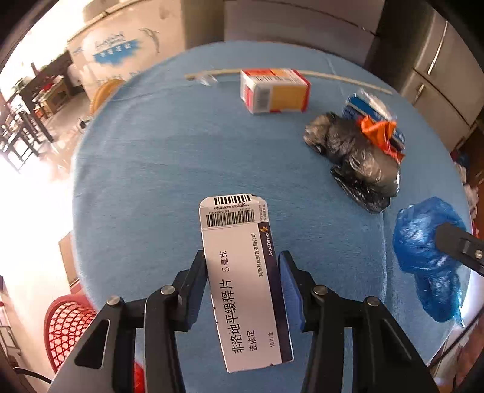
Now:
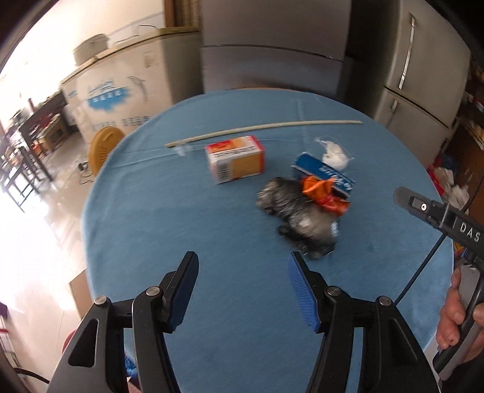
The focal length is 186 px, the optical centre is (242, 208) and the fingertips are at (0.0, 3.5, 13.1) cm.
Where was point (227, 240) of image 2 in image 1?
[268, 175]
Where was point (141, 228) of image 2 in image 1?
[150, 161]
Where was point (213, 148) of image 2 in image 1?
[250, 73]
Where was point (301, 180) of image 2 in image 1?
[357, 119]
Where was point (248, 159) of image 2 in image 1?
[292, 90]
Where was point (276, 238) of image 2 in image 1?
[327, 181]
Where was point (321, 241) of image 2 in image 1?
[384, 189]
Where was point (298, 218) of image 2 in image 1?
[359, 157]
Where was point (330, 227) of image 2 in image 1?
[396, 173]
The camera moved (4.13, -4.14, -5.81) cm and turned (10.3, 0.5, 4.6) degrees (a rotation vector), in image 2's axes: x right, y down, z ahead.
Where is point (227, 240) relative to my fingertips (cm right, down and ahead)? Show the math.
Match in image 1: (268, 175)
Lens distortion: small
With the camera's turn undone = (268, 175) rotated by (-10.3, -0.5, -4.6) degrees = (265, 207)
Shift in x = 265 - 227 = 38 px
Pixels from centre = 265 - 242 = 23 px
Depth = (focal length * move right - pixels from centre * move ahead) / shift = (186 * 4.13 - 23 * (-5.81)) / 38 = (768.18 - (-133.63)) / 38 = 901.81 / 38 = 23.7 cm
Right of the camera = (x - centre x) * depth / focal length = (227 - 242) * 23.7 / 186 = -1.9 cm
Down from the camera = (y - centre y) * depth / focal length = (240 - 208) * 23.7 / 186 = 4.1 cm
From the fingertips = (right, down, depth) - fingertips = (-1.9, 4.1, 23.7) - (0.0, 3.5, 13.1) = (-1.9, 0.6, 10.6) cm
If I closed now, would that point be between the fingertips? no
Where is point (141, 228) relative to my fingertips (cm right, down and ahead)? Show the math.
Match in image 1: (150, 161)
Lens distortion: too large to triangulate
Estimated depth ≈ 24.1 cm
Right of the camera ≈ -14.6 cm
Down from the camera ≈ 3.0 cm
From the fingertips = (right, down, depth) - fingertips = (-14.6, 3.0, 24.1) - (0.0, 3.5, 13.1) = (-14.6, -0.5, 11.0) cm
If I closed now, would that point be between the fingertips? no
